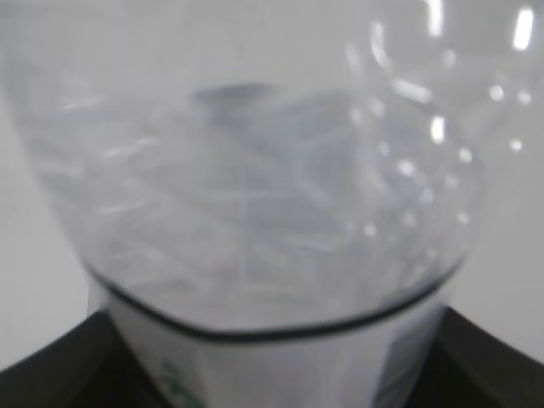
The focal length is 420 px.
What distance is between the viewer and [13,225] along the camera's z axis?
32.5 cm

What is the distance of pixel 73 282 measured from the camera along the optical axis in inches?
15.53

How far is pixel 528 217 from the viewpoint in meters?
0.327

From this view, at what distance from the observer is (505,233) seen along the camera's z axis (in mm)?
321

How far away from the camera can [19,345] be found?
1.021ft

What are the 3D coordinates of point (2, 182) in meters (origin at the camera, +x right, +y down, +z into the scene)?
(-0.206, -0.005, 0.321)

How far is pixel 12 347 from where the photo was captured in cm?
30.4

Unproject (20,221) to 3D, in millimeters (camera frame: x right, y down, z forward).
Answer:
(-202, 26, 335)

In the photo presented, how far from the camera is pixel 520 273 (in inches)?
12.46

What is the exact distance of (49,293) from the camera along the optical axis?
0.358m

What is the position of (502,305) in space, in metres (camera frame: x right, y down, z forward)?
(0.168, 0.086, 0.309)

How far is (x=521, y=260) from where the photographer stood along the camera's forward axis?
0.319m

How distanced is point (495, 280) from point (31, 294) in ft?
1.180
